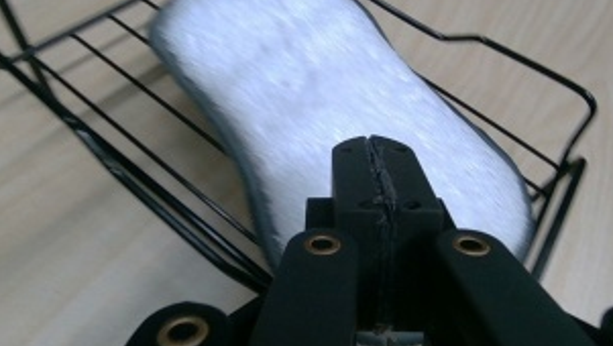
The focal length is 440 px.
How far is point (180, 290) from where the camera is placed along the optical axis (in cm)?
16.6

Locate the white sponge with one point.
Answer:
(326, 106)

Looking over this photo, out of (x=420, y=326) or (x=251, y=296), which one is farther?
(x=251, y=296)

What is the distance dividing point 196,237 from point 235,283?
0.024m

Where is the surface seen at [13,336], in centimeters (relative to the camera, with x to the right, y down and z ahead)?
(-9.5, 5.3, 15.2)

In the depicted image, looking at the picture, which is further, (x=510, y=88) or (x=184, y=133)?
(x=510, y=88)

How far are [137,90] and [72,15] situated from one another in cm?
6.4

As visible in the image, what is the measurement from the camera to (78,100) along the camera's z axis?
204mm

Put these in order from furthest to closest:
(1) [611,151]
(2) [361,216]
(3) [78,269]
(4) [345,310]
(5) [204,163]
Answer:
(1) [611,151] > (5) [204,163] > (3) [78,269] > (2) [361,216] > (4) [345,310]

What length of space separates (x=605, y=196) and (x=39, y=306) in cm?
25.3

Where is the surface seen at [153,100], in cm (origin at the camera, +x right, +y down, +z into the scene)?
(-7.2, -3.4, 21.0)

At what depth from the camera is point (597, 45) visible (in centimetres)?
28.6

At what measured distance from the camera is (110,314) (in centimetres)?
15.9

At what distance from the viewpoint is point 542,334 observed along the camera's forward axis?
5.3cm

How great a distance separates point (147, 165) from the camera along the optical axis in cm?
19.1

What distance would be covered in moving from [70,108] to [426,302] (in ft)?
0.602

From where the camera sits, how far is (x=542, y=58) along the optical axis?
0.886 ft

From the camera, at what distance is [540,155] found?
0.735 ft
